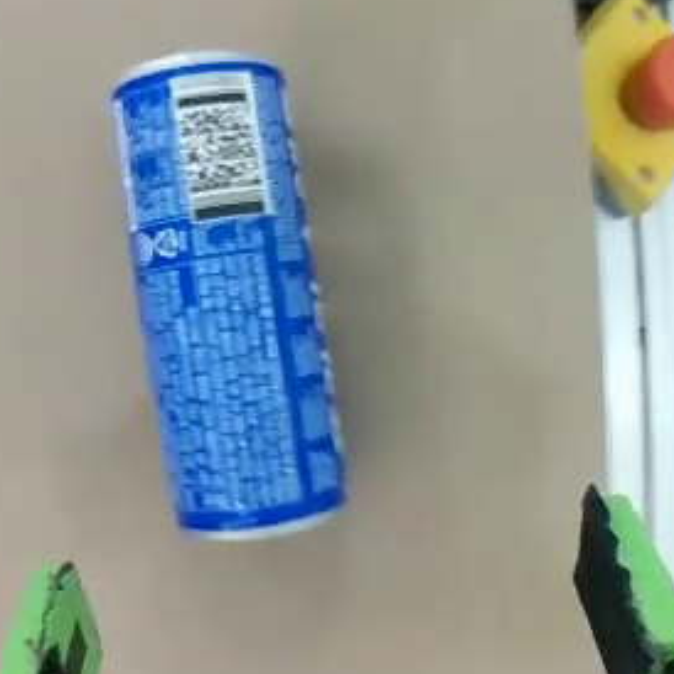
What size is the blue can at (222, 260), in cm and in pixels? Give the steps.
Real span ~ 13.1 cm
Edges: (190, 55), (266, 534)
Span in pixels = sqrt((266 - 190)**2 + (534 - 55)**2) = 485 px
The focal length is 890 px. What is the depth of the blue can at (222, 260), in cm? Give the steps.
Distance = focal length * real span / span in pixels = 890 * 13.1 / 485 = 24.0 cm
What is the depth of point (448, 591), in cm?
28.8
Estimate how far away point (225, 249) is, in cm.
23.4
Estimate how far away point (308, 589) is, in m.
0.287
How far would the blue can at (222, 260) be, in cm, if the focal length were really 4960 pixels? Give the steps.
Distance = focal length * real span / span in pixels = 4960 * 13.1 / 485 = 134.0 cm
